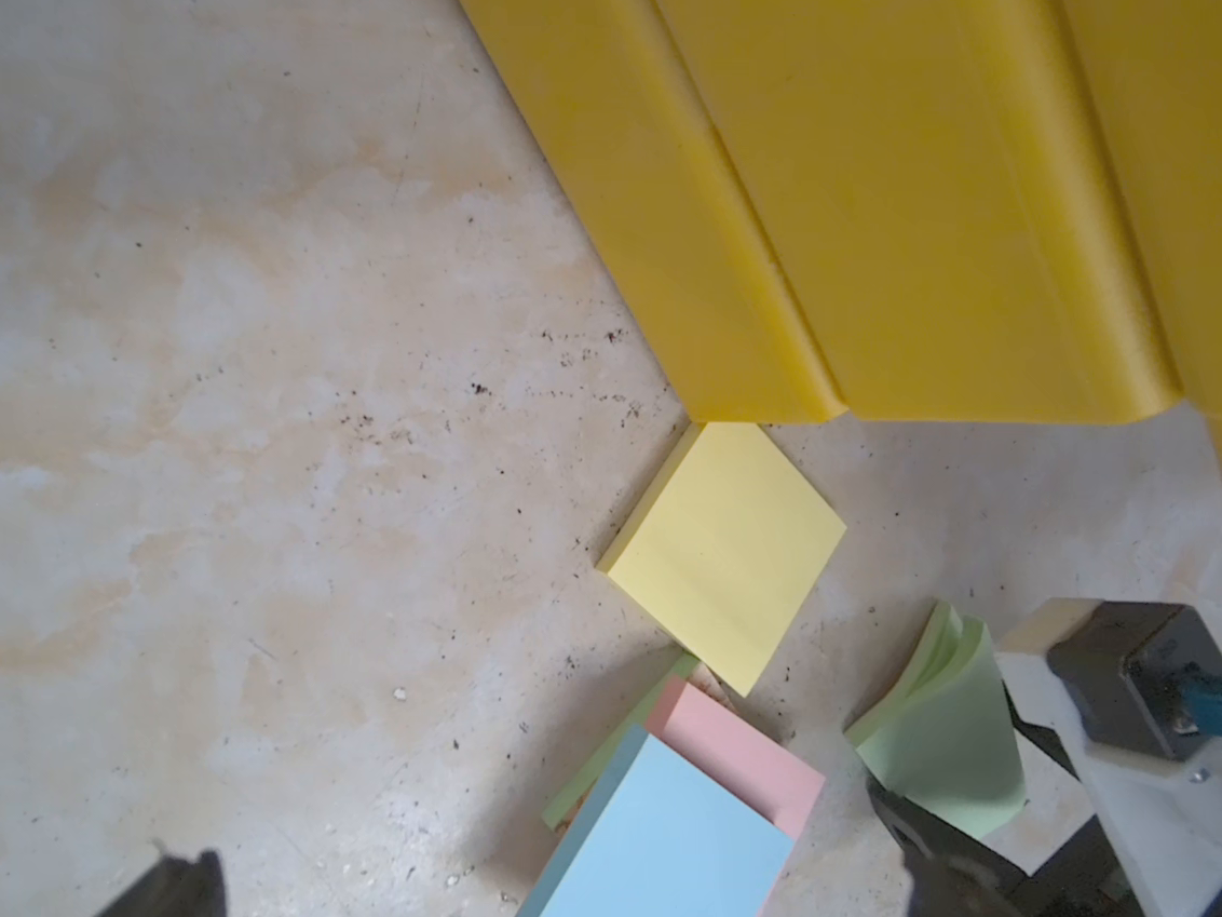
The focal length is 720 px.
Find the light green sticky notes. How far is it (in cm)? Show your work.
Location: (940, 736)
Edge pixels: (897, 678), (1024, 770)
Apparent size = sqrt((1024 - 897)^2 + (770 - 678)^2) = 157 px
Physical size ≈ 6.3 cm
Depth = focal length * physical size / apparent size = 720 * 6.3 / 157 = 28.9 cm
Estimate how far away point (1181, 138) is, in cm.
10.4
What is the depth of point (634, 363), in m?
0.254
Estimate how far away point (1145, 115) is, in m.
0.106
